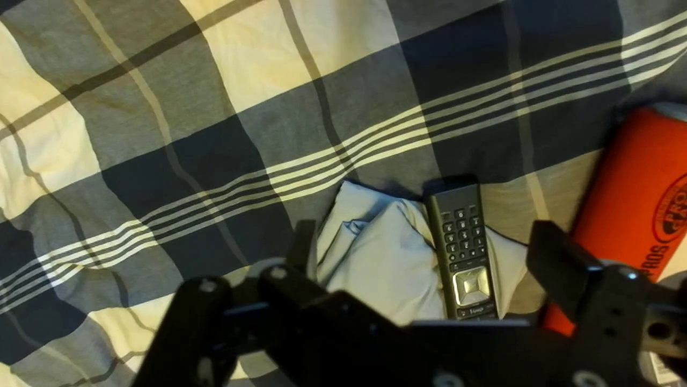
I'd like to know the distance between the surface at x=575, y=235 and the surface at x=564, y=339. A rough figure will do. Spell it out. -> twelve inches
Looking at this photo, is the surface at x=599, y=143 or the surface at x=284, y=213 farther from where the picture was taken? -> the surface at x=284, y=213
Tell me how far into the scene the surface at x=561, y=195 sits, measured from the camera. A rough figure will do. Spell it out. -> fourteen inches
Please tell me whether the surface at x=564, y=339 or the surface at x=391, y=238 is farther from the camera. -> the surface at x=391, y=238
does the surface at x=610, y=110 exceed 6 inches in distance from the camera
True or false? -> true
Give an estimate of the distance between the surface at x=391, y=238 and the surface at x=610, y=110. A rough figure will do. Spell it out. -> eight inches
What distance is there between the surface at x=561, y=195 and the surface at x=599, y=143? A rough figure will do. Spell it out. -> two inches
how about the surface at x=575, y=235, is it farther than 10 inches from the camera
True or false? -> true
